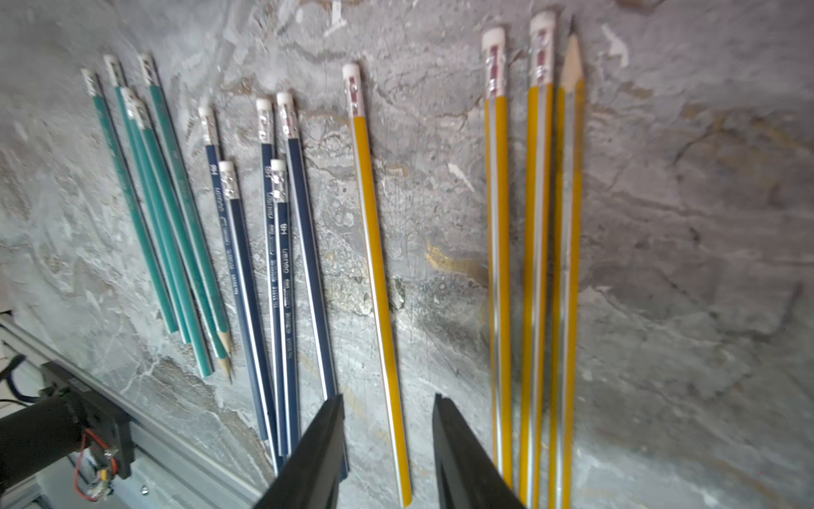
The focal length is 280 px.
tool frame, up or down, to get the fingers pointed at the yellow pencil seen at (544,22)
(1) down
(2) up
2
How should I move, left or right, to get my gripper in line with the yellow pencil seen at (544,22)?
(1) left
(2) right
2
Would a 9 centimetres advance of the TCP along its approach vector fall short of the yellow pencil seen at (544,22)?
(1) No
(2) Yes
1
